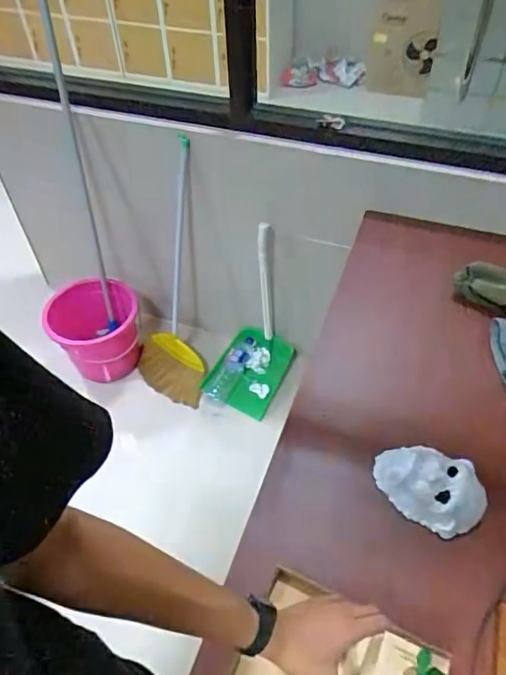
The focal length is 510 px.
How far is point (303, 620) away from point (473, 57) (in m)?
1.442

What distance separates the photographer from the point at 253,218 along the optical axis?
1.479m

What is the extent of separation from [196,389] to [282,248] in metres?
0.638

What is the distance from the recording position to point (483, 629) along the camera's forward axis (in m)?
0.744

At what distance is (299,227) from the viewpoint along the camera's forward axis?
1470mm

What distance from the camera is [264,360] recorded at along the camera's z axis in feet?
6.264

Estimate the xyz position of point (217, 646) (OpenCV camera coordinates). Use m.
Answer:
(-0.051, 0.444, 0.744)

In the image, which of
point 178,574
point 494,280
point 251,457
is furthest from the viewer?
point 251,457

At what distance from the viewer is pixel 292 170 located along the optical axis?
1.322 m

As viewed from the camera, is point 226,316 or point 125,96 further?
point 226,316

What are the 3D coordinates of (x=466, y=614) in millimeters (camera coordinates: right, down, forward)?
(322, 418, 777)

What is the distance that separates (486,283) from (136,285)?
1.318m

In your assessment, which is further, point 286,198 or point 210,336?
point 210,336

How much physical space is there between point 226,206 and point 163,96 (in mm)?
354

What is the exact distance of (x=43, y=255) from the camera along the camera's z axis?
2061 millimetres

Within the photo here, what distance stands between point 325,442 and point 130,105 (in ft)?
3.952

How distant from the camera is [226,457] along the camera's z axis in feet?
6.235

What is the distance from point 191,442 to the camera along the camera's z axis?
1927 millimetres

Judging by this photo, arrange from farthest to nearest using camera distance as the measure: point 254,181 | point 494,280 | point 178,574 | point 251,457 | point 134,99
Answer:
point 251,457 > point 134,99 > point 254,181 > point 494,280 > point 178,574

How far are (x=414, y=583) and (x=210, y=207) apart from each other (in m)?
1.125

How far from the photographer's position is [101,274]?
77.57 inches

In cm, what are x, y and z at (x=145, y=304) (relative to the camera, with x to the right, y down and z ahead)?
(-42.8, -13.2, 204.4)
